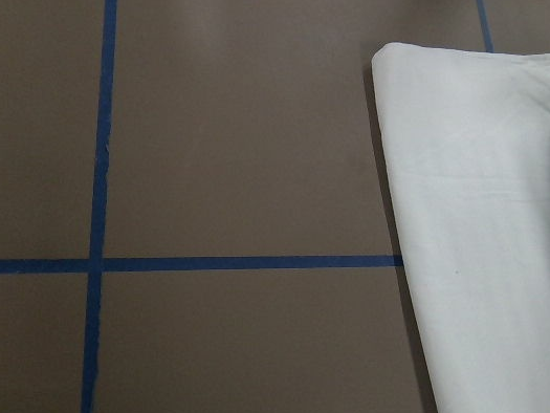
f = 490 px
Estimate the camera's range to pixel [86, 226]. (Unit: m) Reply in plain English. The camera is separated from pixel [86, 226] by 0.366 metres.
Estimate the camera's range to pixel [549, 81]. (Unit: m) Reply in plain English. The camera is separated from pixel [549, 81] by 0.530 metres.
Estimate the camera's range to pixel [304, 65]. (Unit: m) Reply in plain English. The camera is separated from pixel [304, 65] by 0.457 metres.
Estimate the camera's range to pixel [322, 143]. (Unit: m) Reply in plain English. The camera is separated from pixel [322, 143] by 0.439 metres.
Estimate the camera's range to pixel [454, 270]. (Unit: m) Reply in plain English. The camera is separated from pixel [454, 270] by 0.432 metres.
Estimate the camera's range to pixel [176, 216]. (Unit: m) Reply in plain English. The camera is separated from pixel [176, 216] by 0.385 metres.
